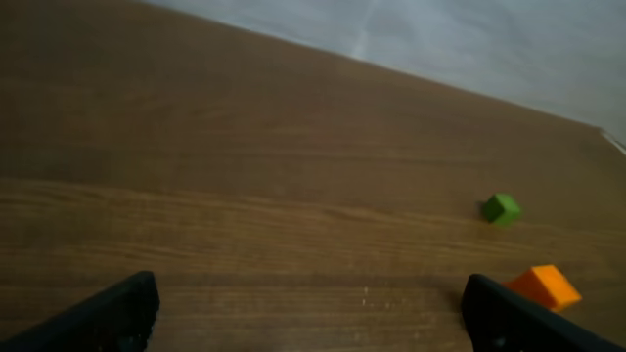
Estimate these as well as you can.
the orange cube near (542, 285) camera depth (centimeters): 21.9
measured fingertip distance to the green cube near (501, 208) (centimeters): 35.3
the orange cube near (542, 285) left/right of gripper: right
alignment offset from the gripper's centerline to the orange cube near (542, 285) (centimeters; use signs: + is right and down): 15.9, 9.1
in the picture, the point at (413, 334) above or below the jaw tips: below
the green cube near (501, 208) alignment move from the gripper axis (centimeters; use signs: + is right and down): 21.1, 12.3
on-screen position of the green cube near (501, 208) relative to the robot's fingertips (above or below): above
